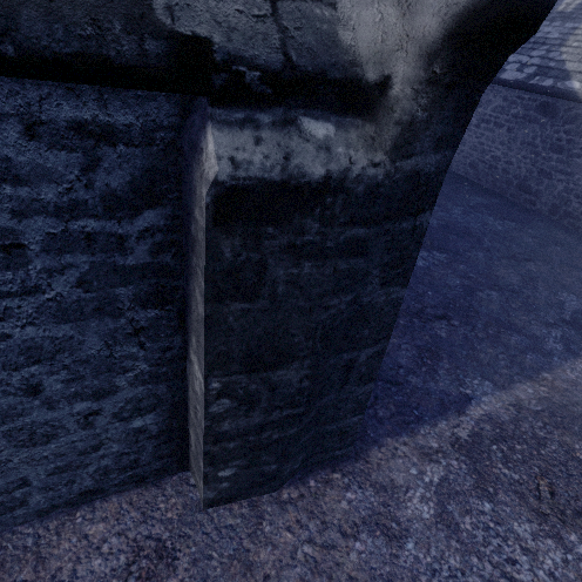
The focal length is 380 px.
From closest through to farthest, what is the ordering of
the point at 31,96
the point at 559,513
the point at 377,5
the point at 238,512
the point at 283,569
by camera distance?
the point at 31,96 < the point at 377,5 < the point at 283,569 < the point at 238,512 < the point at 559,513

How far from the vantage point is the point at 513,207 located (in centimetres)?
966

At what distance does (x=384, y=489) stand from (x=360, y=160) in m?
2.67

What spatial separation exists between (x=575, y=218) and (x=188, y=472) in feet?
33.5

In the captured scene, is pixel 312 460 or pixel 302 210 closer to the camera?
pixel 302 210

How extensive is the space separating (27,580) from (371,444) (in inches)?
98.6

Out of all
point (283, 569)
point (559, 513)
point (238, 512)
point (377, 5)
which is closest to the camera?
point (377, 5)

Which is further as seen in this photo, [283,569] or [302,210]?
[283,569]

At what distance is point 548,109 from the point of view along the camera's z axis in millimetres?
8901

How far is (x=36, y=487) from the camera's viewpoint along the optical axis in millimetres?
2543

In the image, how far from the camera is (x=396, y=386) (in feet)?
13.1

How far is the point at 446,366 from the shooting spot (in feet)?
14.2

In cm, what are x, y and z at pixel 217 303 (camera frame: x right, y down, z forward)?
(-34, 5, 180)

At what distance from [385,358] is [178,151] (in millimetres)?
3408

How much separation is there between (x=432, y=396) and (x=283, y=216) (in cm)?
313

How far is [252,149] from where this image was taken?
1.48m

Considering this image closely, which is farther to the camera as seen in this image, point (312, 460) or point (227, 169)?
point (312, 460)

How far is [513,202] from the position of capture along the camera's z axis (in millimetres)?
10010

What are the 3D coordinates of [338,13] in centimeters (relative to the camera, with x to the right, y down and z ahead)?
(21, -122, 157)

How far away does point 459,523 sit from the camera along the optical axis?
9.63ft

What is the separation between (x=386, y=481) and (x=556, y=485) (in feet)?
5.16

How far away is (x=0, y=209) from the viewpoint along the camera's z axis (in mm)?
1552

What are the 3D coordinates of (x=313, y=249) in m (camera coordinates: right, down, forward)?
(0.12, -0.20, 1.78)
